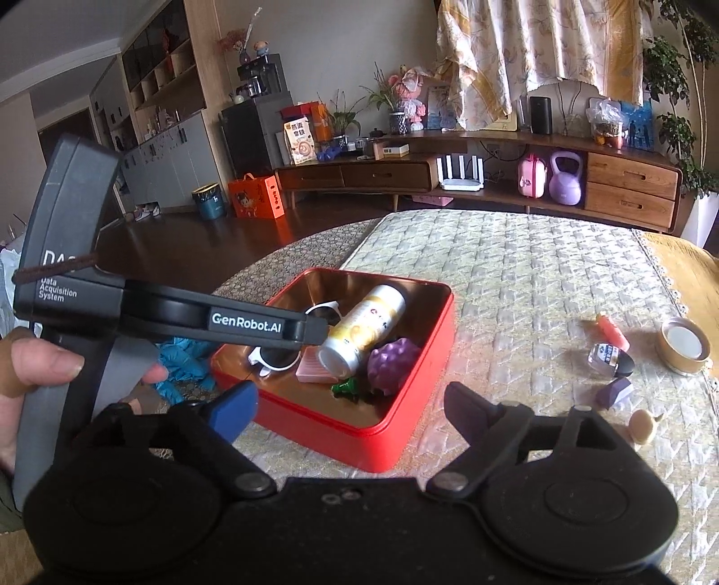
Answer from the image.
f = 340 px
Prompt: Does the width of the white-and-yellow bottle at (364, 329) exceed 0.09 m?
Response: No.

Prompt: The red tin at (405, 432) won't move. To reach it, does the white-and-yellow bottle at (364, 329) go up or down in the image?
Response: Down.

